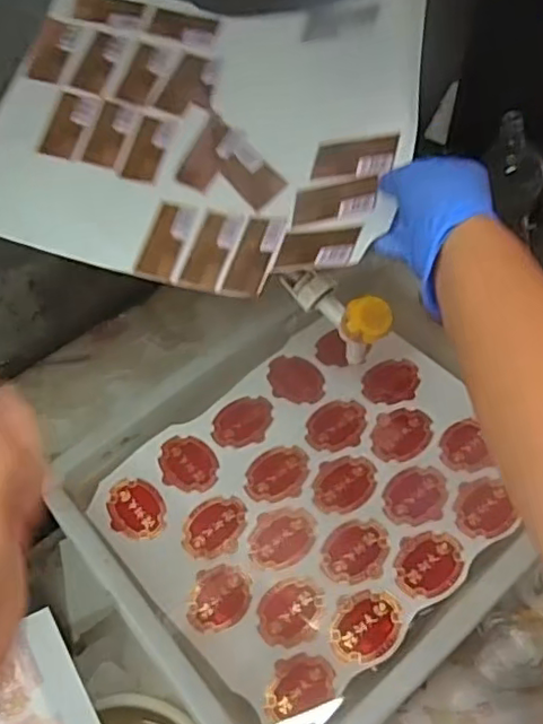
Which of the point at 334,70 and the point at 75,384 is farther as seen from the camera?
the point at 75,384

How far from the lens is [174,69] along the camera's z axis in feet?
2.095

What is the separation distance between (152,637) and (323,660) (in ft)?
0.486

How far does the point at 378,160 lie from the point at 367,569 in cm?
35.5

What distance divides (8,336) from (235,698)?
21.36 inches

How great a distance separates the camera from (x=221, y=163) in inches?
23.17

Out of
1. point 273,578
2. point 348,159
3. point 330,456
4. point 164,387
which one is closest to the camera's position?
point 348,159

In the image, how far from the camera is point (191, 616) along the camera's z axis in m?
0.607

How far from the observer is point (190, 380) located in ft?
2.469

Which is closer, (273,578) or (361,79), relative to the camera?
(361,79)

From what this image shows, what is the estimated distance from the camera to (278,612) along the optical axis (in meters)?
0.595

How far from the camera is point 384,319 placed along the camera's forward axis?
22.48 inches

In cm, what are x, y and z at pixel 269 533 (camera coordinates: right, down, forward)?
(-0.2, 16.6, 63.3)

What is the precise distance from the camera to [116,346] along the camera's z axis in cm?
93.8

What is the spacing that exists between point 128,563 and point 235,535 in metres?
0.109

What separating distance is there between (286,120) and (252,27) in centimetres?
12.8

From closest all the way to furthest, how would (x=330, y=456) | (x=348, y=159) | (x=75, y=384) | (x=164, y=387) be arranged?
(x=348, y=159)
(x=330, y=456)
(x=164, y=387)
(x=75, y=384)

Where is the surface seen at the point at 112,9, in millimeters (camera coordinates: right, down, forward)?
(-154, -339, 657)

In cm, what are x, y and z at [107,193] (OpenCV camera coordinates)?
(-14.4, -14.7, 59.0)

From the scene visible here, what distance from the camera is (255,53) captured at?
622mm

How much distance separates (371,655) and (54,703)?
0.890 ft

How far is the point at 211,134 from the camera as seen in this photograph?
1.980 ft

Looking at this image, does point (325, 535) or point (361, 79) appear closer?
point (361, 79)
